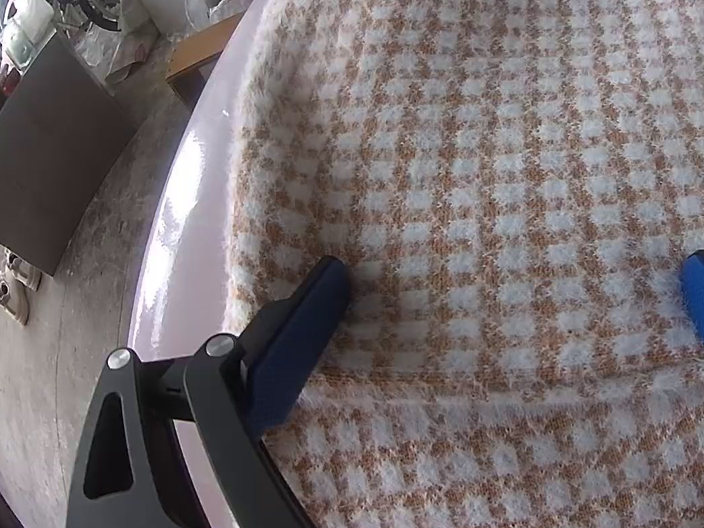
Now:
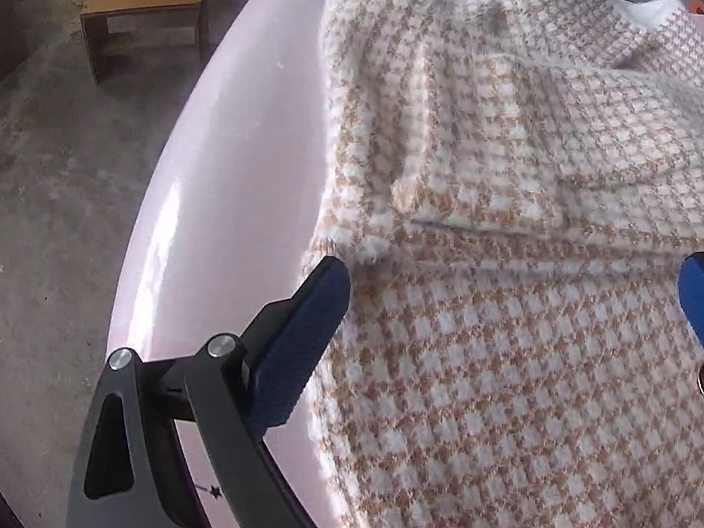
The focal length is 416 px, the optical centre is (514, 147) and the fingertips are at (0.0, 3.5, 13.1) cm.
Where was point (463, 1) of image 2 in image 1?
out of view
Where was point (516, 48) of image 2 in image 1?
out of view
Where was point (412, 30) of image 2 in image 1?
[355, 7]
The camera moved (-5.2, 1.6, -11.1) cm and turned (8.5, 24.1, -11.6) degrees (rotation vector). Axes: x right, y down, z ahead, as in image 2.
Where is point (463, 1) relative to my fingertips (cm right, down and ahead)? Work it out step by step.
In image 1: out of view, so can't triangulate
Depth ≈ 30.9 cm
Right of the camera ≈ -4.0 cm
Down from the camera ≈ -11.5 cm
Offset = (right, down, depth) − fingertips = (-4.0, -11.5, 30.9) − (0.0, 3.5, 13.1) = (-4.0, -15.0, 17.8) cm
Between the fingers? no
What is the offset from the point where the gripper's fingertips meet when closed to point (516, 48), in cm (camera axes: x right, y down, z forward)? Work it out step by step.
In image 1: out of view, so can't triangulate
Depth ≈ 28.7 cm
Right of the camera ≈ 0.1 cm
Down from the camera ≈ -7.0 cm
Offset = (right, down, depth) − fingertips = (0.1, -7.0, 28.7) − (0.0, 3.5, 13.1) = (0.1, -10.5, 15.6) cm
Between the fingers? no
